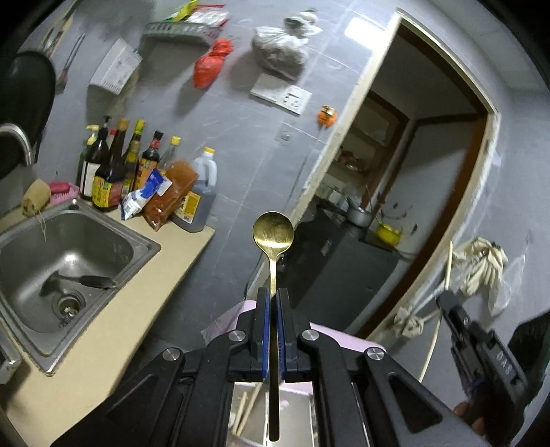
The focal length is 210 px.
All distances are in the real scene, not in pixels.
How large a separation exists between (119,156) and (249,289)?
2.179 ft

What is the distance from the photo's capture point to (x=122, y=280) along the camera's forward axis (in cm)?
33.0

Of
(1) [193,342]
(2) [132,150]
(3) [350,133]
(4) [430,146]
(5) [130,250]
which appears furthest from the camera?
(3) [350,133]

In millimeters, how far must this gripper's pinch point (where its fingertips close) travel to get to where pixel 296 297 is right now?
1302

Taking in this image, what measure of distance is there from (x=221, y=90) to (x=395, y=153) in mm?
1786

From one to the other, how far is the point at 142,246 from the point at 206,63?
54.5 centimetres

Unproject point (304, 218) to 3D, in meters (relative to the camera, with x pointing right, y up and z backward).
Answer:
(0.316, 0.202, -2.013)

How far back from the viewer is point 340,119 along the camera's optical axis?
58.2 centimetres

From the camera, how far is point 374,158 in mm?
1828

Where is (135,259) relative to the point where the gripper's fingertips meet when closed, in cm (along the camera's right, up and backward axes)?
(-30.4, -0.9, -27.1)

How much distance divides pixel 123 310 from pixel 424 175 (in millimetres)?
1805

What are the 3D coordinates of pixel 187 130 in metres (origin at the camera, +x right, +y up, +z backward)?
(-0.275, 0.358, -0.590)

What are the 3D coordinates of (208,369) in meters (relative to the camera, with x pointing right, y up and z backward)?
(-0.022, -0.045, -0.061)

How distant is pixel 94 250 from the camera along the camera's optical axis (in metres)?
0.441

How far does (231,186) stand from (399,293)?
0.948m

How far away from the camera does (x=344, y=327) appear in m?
1.417

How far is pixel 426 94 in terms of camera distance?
1.283 m

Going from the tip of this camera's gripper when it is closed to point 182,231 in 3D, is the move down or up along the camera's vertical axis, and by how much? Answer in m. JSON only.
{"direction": "up", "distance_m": 0.059}

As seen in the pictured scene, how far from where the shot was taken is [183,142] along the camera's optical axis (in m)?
0.604

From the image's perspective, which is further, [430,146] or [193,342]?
[430,146]

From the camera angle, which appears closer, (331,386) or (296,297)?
(331,386)

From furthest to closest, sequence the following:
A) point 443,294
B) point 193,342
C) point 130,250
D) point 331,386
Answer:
point 193,342, point 130,250, point 443,294, point 331,386

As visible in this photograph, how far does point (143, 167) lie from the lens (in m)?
0.565

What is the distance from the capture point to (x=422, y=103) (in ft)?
4.489

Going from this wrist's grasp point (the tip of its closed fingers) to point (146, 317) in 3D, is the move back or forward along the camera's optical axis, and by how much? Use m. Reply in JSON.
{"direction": "forward", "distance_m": 0.175}

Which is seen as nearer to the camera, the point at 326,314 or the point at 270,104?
the point at 270,104

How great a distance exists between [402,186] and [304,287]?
1181 millimetres
